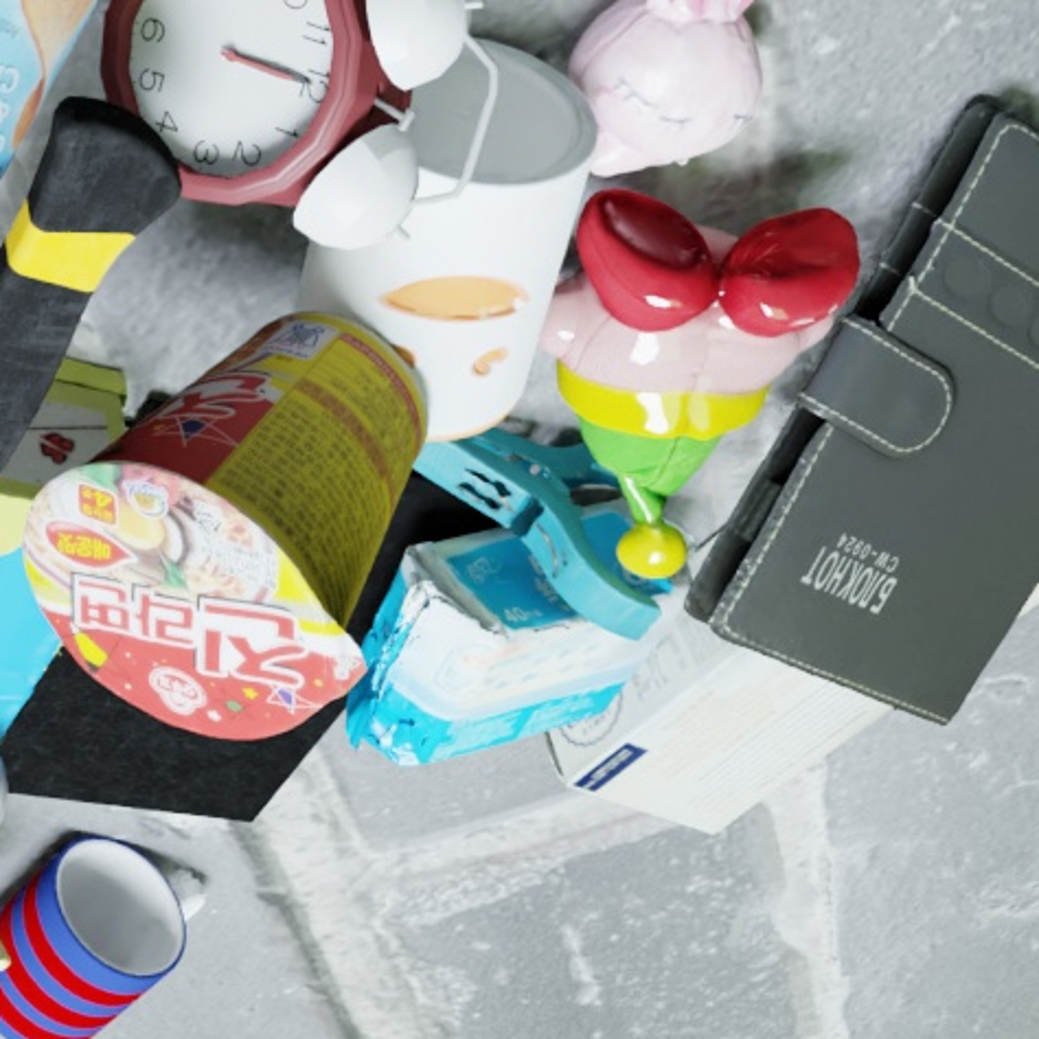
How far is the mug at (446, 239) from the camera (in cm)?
64.9
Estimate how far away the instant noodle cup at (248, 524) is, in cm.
61.5
